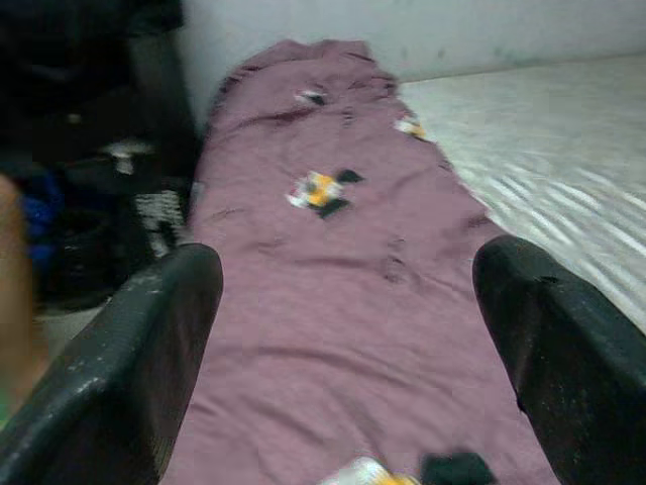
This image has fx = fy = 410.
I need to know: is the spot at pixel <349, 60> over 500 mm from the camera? Yep
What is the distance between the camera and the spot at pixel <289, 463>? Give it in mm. Around 314 mm
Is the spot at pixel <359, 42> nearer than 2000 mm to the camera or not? Yep
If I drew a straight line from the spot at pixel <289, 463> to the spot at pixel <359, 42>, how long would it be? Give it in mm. Around 1168 mm
